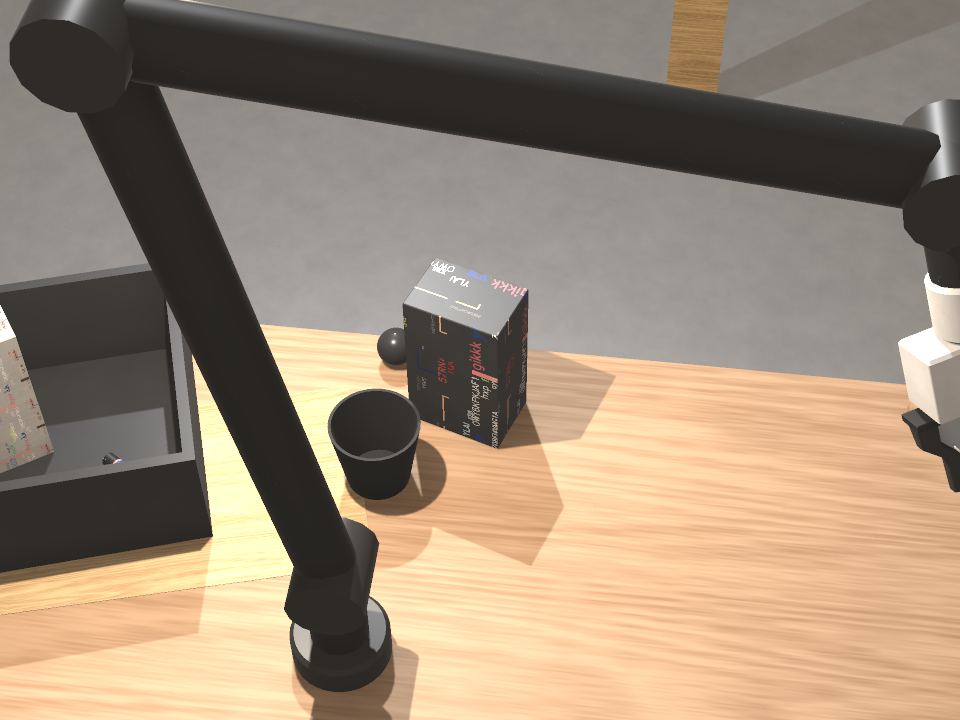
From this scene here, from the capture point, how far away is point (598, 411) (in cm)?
163.6

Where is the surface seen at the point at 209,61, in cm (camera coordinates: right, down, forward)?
(-15.9, -17.5, 94.2)

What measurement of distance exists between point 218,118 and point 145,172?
90.52 inches

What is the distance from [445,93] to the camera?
96.7 cm

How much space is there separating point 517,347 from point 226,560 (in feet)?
1.126

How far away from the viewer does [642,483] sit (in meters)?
1.575

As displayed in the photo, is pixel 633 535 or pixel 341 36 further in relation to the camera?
pixel 633 535

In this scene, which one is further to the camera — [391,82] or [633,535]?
[633,535]

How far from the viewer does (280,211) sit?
10.056 feet

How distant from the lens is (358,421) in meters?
1.570

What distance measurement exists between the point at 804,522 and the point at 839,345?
4.381 ft

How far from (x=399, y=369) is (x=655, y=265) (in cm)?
136.0

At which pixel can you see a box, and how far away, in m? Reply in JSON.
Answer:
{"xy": [466, 351], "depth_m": 1.516}

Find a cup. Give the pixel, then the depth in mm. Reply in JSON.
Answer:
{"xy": [375, 436], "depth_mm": 1589}

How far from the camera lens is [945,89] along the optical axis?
3288mm

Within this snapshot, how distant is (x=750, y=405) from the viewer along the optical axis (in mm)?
1640

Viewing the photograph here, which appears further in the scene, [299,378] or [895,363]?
[895,363]

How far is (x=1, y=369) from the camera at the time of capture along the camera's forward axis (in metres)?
1.493

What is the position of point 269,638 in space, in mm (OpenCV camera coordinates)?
(-192, 254, 1463)
